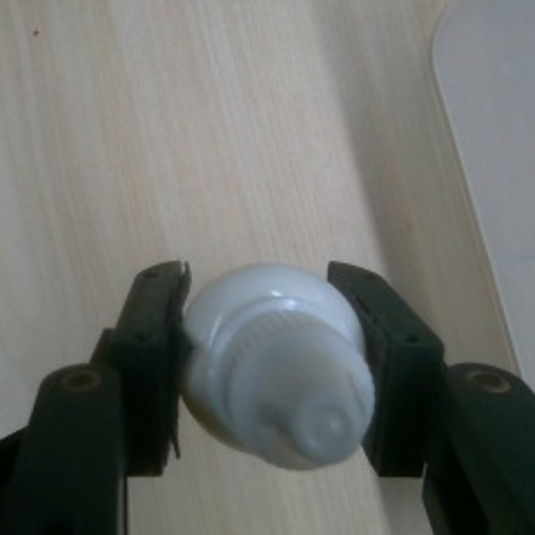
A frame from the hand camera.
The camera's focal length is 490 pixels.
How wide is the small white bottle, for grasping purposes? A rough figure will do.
0.03 metres
